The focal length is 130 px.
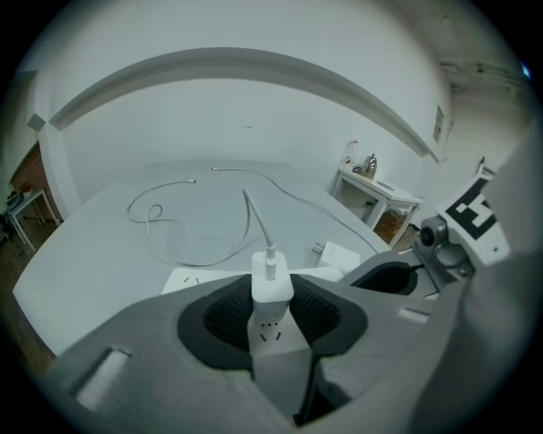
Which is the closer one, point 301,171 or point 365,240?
point 365,240

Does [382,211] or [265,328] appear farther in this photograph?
[382,211]

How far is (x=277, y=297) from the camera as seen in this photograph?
0.083 metres

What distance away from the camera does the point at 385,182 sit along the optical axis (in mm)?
1087

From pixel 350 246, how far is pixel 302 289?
0.230 m

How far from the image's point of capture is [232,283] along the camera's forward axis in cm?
7.8

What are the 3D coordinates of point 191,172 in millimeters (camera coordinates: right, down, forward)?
(-376, -200, 530)

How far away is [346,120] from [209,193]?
1224 millimetres

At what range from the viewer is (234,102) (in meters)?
0.707

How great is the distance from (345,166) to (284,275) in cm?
125.8

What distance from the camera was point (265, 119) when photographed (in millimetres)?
806

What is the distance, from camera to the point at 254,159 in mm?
950

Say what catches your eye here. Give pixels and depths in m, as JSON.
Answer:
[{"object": "white charger", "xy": [272, 286], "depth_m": 0.089}, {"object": "white power strip", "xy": [196, 279], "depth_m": 0.134}]

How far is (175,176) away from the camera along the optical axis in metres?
0.470

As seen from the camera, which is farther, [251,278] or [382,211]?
[382,211]

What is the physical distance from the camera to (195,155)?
837mm

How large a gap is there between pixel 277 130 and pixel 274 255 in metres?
1.014

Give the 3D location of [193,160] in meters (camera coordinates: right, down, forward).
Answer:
(-0.526, -0.371, 0.757)
